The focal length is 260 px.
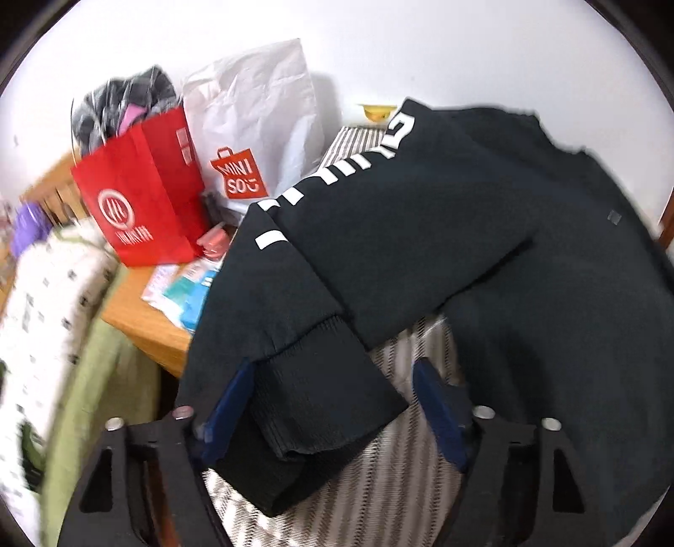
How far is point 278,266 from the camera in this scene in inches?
5.57

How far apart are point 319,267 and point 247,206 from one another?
12.08 inches

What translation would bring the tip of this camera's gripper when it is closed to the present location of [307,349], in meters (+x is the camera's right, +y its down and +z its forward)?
(-0.012, -0.008, -0.014)

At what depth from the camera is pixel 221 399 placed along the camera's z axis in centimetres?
7.6

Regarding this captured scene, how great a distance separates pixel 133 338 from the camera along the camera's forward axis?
0.38 metres

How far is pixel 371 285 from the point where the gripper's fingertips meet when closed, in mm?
47

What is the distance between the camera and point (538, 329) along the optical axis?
0.12m

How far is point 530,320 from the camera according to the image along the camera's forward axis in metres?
0.13

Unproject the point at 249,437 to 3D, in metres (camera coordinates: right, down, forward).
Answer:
(-0.037, 0.063, 0.096)

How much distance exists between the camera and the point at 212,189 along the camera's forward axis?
387 mm

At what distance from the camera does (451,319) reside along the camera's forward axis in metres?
0.13

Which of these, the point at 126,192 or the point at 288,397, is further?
the point at 126,192

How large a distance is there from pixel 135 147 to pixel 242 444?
0.39 meters

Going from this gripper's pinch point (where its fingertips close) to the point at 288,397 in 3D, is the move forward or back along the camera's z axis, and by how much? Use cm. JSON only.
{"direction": "back", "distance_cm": 2.7}

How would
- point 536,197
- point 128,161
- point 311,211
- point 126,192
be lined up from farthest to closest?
point 126,192
point 128,161
point 536,197
point 311,211

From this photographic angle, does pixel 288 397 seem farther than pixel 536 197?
No

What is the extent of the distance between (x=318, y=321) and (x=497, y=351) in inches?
3.86

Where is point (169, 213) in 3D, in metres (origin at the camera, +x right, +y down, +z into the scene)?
(-0.257, -0.123, 0.334)

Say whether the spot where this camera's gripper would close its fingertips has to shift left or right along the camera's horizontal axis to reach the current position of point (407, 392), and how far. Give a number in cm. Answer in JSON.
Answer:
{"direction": "right", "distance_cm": 3.8}

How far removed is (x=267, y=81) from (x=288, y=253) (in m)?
0.30

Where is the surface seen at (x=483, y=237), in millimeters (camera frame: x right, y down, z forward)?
(100, -37, 150)

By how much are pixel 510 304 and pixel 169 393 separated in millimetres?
705

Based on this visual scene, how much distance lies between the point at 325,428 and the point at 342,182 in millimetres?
194

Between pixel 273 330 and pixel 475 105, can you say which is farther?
pixel 475 105

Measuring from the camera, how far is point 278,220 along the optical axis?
192mm

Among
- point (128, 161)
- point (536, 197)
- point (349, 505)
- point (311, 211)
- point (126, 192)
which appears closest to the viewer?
point (349, 505)

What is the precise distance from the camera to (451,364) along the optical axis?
128 mm
